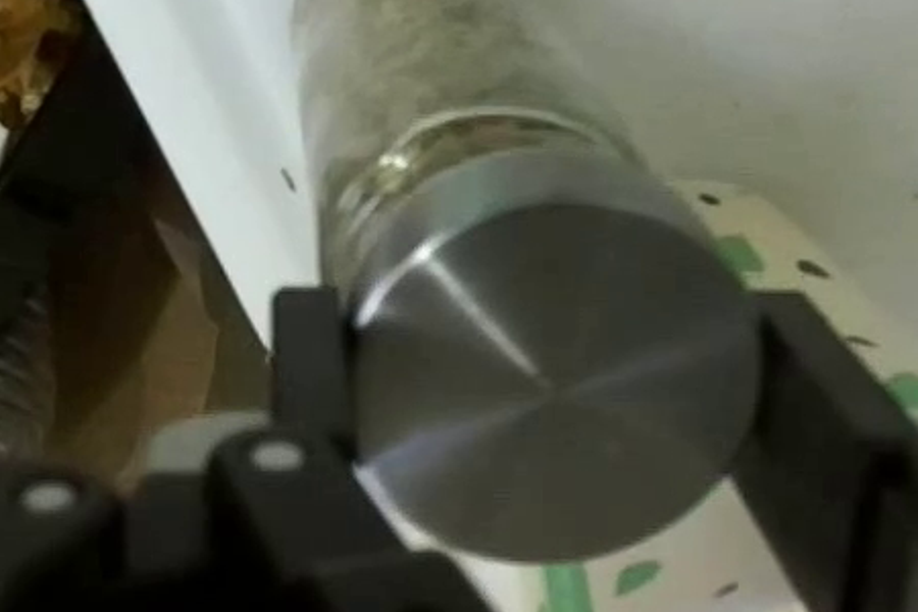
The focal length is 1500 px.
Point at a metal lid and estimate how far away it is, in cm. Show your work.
Pixel: (551, 315)
Edges: (555, 149), (555, 559)
Size in pixels = 559 - 149 = 410 px
True size ≈ 4.3 cm
Depth = focal length * true size / size in pixels = 1500 * 4.3 / 410 = 15.7 cm
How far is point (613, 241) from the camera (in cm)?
15.1
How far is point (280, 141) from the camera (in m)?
0.26
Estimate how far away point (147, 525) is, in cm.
12.5
